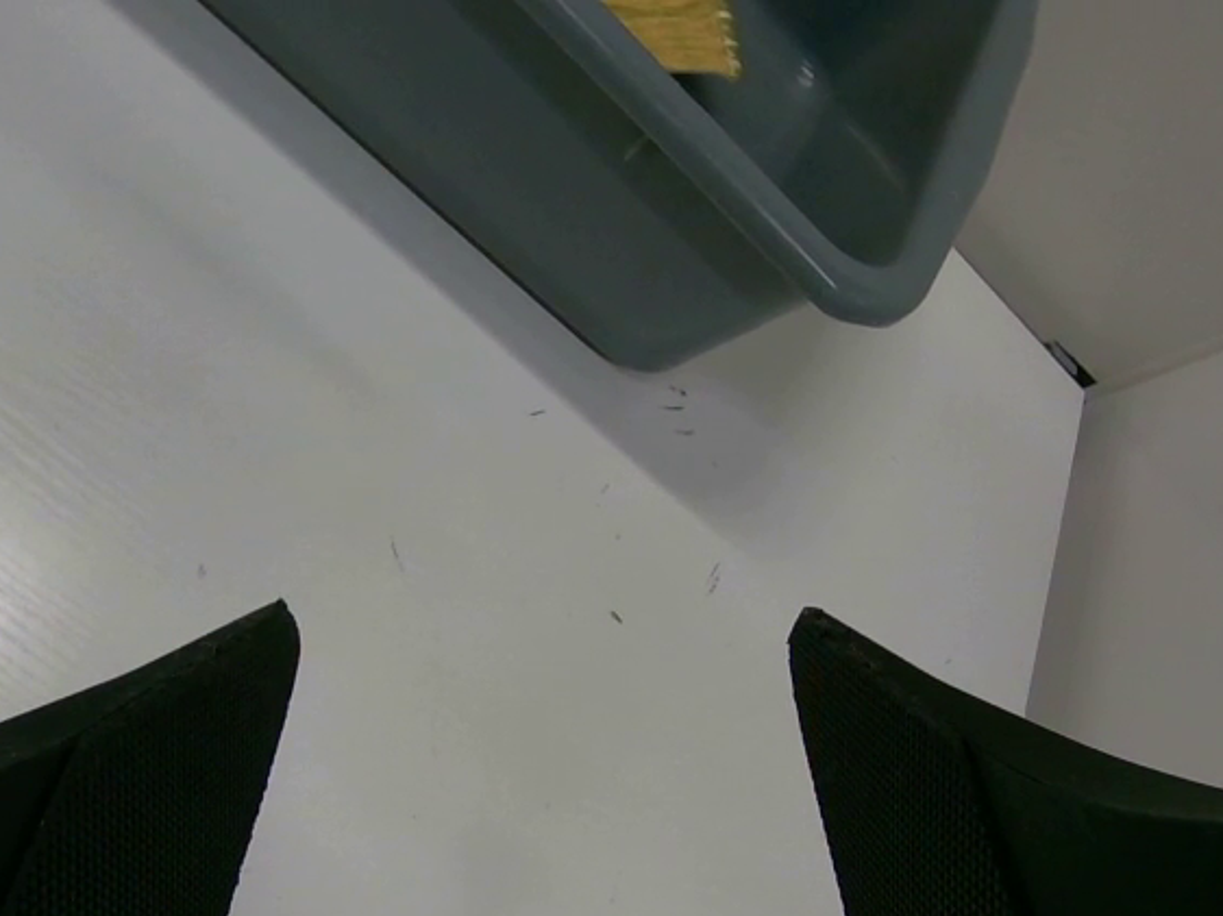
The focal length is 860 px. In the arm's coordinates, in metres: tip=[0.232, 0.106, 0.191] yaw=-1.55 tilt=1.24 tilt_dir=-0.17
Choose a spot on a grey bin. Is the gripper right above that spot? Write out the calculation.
Grey bin: at (664, 207)
Spot straight below the gripper: (311, 714)
Offset right in the picture ~ 0.086 m
Offset up in the picture ~ 0.176 m
Picture right, in the arm's axes = (cos(yaw), sin(yaw)) = (cos(-1.55), sin(-1.55)) = (0.021, -1.000)
Picture up, in the arm's axes = (-sin(yaw), cos(yaw)) = (1.000, 0.021)
Move = offset right * picture right + offset up * picture up = 0.086 * (0.021, -1.000) + 0.176 * (1.000, 0.021) = (0.178, -0.082) m
New position = tip + move = (0.232, 0.106) + (0.178, -0.082) = (0.410, 0.024) m
Length of the move = sqrt(0.178**2 + (-0.082)**2) = 0.196 m
Lined up (within 0.02 m)? 0.196 >= 0.02, so no
